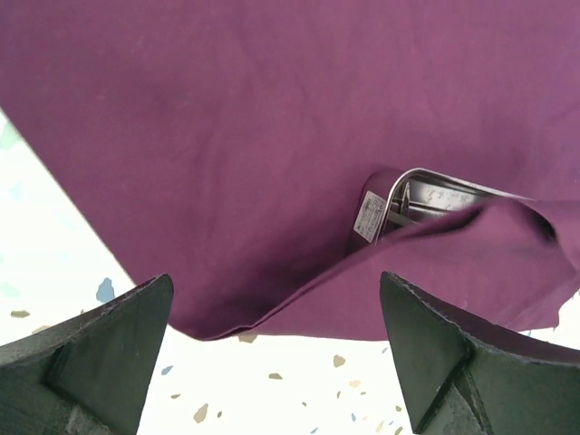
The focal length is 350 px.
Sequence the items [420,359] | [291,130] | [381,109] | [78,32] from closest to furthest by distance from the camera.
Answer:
[420,359], [78,32], [291,130], [381,109]

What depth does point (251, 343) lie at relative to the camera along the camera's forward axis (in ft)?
1.032

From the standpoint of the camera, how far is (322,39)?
27.4 cm

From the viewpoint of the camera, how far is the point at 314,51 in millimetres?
273

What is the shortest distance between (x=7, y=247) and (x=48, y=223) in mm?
27

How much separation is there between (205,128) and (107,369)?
0.622 ft

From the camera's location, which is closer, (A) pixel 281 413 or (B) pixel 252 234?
(B) pixel 252 234

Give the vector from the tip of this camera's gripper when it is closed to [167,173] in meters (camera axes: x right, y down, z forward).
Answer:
(-0.082, -0.057, 0.099)

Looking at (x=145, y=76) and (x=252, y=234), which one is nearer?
(x=145, y=76)

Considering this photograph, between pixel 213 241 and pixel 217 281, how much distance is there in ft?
0.113

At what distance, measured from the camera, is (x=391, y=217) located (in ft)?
0.974

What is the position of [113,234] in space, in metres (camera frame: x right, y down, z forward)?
(-0.125, 0.009, 0.241)

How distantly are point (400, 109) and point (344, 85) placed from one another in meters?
0.064

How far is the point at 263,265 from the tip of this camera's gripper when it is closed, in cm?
15.3

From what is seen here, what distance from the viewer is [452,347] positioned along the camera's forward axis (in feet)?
0.276

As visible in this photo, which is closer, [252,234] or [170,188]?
[170,188]

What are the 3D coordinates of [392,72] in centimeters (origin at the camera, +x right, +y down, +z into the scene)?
(8.6, -13.0, 31.1)

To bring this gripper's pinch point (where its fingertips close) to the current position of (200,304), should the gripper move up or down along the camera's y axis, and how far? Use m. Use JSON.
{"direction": "down", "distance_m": 0.043}

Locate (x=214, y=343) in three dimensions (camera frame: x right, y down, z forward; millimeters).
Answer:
(-69, 104, 298)

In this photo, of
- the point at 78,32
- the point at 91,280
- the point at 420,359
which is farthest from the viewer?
the point at 91,280

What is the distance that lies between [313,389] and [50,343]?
32.6 centimetres

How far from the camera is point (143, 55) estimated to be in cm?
22.4

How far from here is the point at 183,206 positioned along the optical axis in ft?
0.846

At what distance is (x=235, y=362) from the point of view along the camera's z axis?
0.312 meters

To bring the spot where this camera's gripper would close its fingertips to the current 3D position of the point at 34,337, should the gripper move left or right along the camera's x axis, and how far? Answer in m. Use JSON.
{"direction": "left", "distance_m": 0.055}

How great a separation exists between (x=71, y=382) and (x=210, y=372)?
244 mm

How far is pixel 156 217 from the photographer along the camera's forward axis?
251mm
